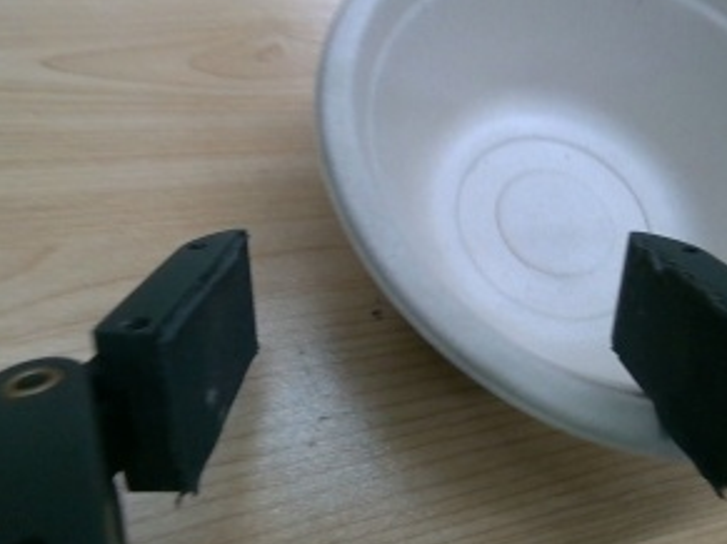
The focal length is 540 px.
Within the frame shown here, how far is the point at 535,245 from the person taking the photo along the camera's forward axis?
14.4cm

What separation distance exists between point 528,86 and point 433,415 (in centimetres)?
10.1

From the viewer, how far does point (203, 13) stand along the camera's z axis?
173mm

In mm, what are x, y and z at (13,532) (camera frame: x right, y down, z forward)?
(-29, 22, 47)

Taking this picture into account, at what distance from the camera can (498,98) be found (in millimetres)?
158

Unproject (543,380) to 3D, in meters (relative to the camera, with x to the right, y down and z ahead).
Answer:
(0.032, 0.019, 0.093)

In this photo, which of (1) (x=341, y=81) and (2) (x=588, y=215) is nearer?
(1) (x=341, y=81)

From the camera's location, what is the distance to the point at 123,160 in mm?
145

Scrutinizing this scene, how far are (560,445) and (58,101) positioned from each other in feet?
0.515

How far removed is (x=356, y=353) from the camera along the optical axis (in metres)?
0.128

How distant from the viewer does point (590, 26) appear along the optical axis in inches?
5.91

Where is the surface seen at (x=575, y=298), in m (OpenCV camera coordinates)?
(0.056, 0.007, 0.138)

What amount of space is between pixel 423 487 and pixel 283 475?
1.17 inches

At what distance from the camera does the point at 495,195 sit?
0.150m

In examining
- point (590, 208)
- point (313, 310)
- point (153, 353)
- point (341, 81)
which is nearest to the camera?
point (153, 353)

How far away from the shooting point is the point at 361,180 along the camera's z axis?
100 millimetres

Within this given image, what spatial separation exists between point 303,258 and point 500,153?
0.219 feet

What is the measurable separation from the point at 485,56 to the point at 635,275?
85 mm

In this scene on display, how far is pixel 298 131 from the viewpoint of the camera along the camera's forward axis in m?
0.156

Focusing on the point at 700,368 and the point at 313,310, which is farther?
the point at 313,310

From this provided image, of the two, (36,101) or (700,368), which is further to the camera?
(36,101)

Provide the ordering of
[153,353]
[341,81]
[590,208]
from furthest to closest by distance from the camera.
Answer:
[590,208], [341,81], [153,353]

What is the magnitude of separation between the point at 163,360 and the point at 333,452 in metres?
0.061
